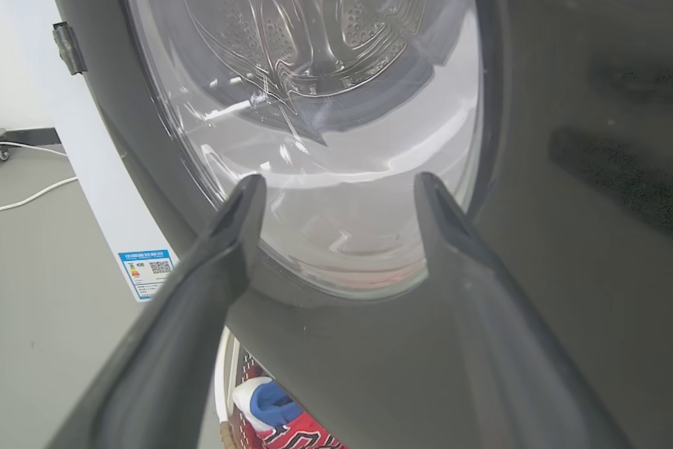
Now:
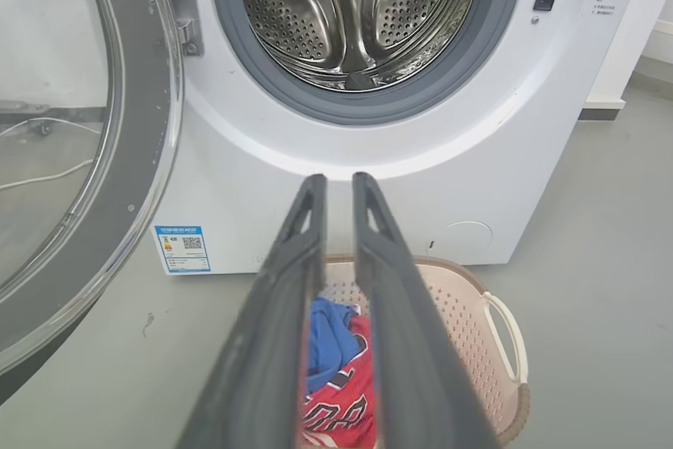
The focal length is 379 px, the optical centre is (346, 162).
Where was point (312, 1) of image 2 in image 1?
[277, 5]
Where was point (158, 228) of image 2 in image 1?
[122, 255]
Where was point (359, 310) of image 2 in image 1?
hidden
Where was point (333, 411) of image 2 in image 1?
[313, 438]
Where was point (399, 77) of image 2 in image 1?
[367, 77]
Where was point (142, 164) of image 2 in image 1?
moved
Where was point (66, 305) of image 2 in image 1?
moved
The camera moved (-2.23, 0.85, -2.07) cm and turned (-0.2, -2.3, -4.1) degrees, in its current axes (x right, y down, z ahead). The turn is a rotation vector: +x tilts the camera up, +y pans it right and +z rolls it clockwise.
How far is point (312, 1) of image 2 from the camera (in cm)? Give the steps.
In image 1: (277, 5)
Lens distortion: small
Corrected for the turn = (277, 5) rotated by (0.2, 2.3, 4.1) degrees = (304, 0)
Shift in x = 304 - 312 = -8 px, too small to triangulate
Depth ≈ 75.9 cm
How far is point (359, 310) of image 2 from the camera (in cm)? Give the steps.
In image 1: hidden, so can't triangulate
Depth ≈ 52.7 cm
